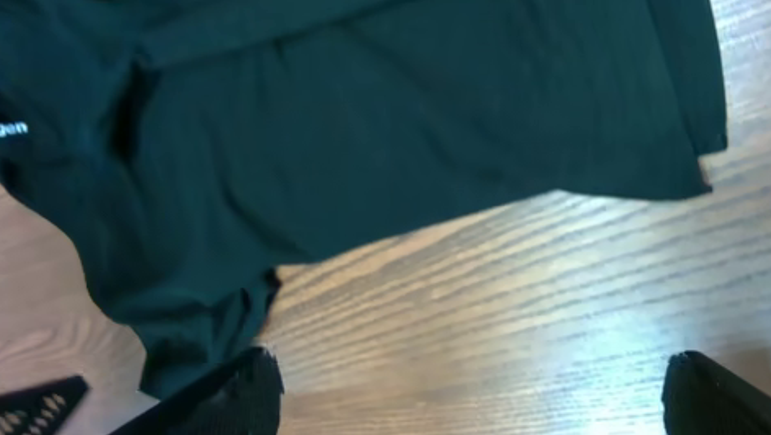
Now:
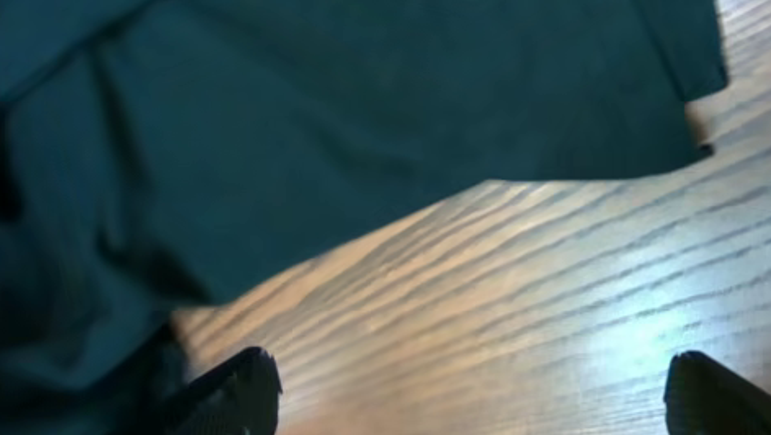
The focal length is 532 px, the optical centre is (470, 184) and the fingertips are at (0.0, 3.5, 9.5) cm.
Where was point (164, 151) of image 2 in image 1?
[297, 135]
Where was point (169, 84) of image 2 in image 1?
[315, 86]
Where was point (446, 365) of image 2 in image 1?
[490, 330]
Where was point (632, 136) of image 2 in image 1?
[660, 172]
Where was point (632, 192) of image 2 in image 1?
[653, 212]
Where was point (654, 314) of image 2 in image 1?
[655, 303]
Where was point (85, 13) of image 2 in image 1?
[263, 26]
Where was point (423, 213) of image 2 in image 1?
[499, 209]
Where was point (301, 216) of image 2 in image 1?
[399, 201]
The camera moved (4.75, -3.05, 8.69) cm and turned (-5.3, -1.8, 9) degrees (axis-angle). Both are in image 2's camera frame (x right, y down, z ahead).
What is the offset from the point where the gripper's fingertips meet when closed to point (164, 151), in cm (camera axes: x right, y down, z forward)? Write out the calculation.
Match in image 1: (297, 135)
Lens distortion: small
Corrected for the turn = (297, 135) rotated by (5.3, 1.8, -9) degrees = (304, 112)
Parallax in x = 304 - 164 = 140 px
Pixels from centre = 304 - 470 = -166 px
Depth = (focal length * move right - pixels from centre * move ahead) / parallax = (532 * 4.75 - (-166) * 8.69) / 140 = (2527 - (-1442.54)) / 140 = 3969.54 / 140 = 28.4 cm
Right of the camera ~ -16.5 cm
Down from the camera ~ -1.8 cm
Offset = (right, down, depth) - fingertips = (-16.5, -1.8, 28.4) - (0.0, 3.5, 9.5) = (-16.5, -5.3, 18.9) cm
Would the fingertips close on that exact spot? no
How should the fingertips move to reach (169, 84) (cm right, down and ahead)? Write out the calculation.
Match in image 1: (315, 86)
Lens distortion: small
Corrected for the turn = (315, 86) rotated by (5.3, 1.8, -9) degrees = (313, 60)
Parallax in x = 313 - 169 = 144 px
Pixels from centre = 313 - 470 = -157 px
Depth = (focal length * move right - pixels from centre * move ahead) / parallax = (532 * 4.75 - (-157) * 8.69) / 144 = (2527 - (-1364.33)) / 144 = 3891.33 / 144 = 27.0 cm
Right of the camera ~ -15.5 cm
Down from the camera ~ -5.1 cm
Offset = (right, down, depth) - fingertips = (-15.5, -5.1, 27.0) - (0.0, 3.5, 9.5) = (-15.5, -8.6, 17.5) cm
Would the fingertips close on that exact spot? no
